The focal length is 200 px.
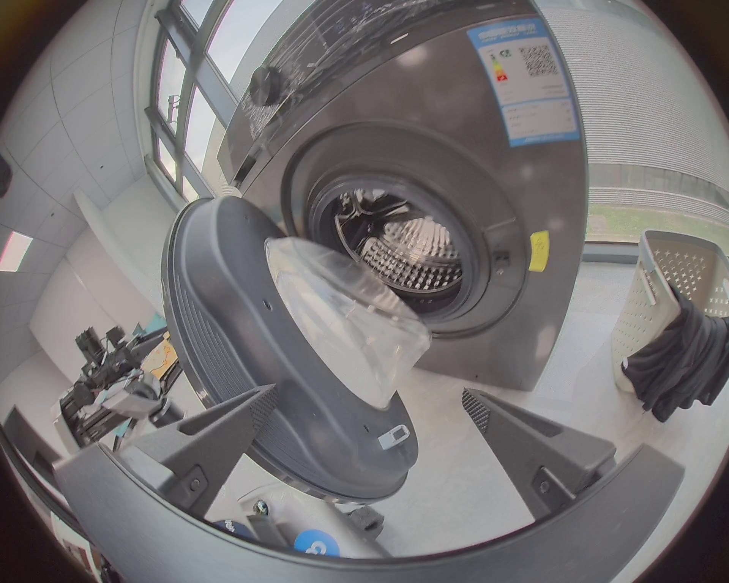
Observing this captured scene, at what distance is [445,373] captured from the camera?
1.806 ft

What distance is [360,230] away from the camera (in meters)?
0.62

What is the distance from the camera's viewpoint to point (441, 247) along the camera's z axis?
0.55m

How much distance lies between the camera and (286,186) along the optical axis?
304 mm

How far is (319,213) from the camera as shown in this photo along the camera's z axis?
32.4 centimetres

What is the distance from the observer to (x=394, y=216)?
602mm

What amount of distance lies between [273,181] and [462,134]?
0.31 meters

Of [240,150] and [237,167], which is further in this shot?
[237,167]

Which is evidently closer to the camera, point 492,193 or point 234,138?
point 492,193

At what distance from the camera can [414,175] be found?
19.9cm

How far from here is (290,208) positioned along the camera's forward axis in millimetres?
350

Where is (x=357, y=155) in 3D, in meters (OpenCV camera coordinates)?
(-0.009, -0.164, 0.209)

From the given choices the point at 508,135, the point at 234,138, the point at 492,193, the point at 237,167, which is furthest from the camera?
the point at 237,167

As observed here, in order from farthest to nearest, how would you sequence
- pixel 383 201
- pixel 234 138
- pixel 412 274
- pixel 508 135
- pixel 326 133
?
1. pixel 383 201
2. pixel 412 274
3. pixel 234 138
4. pixel 326 133
5. pixel 508 135

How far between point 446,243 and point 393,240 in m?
0.17

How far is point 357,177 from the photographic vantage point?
0.770ft

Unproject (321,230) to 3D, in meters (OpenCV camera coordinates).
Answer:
(-0.084, -0.119, 0.368)

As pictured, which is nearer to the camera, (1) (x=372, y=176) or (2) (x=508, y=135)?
(2) (x=508, y=135)

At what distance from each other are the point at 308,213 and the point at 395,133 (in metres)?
0.22

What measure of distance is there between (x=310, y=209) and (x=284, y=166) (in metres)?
0.09

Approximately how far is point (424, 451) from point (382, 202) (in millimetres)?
747

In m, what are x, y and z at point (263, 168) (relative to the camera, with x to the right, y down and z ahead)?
(-0.178, -0.218, 0.291)

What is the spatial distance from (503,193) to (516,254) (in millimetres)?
78
